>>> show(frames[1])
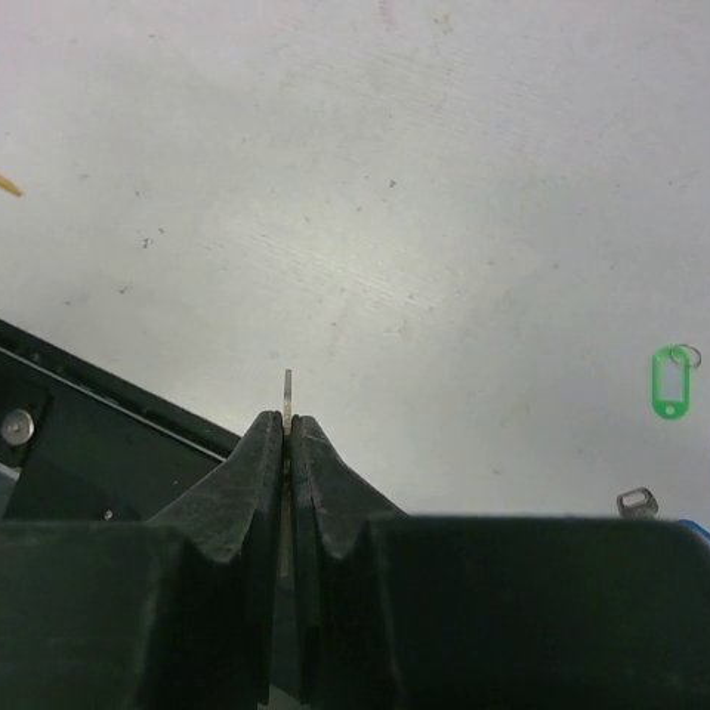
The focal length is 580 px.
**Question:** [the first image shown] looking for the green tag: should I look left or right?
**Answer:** right

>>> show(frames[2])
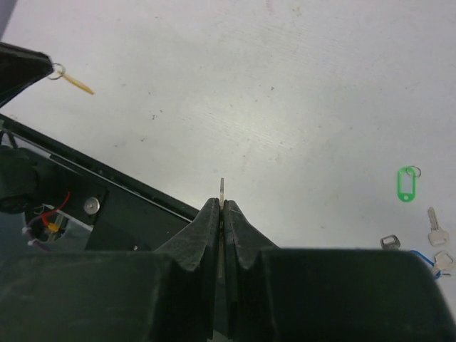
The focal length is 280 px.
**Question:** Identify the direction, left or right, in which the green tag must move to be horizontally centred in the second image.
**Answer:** left

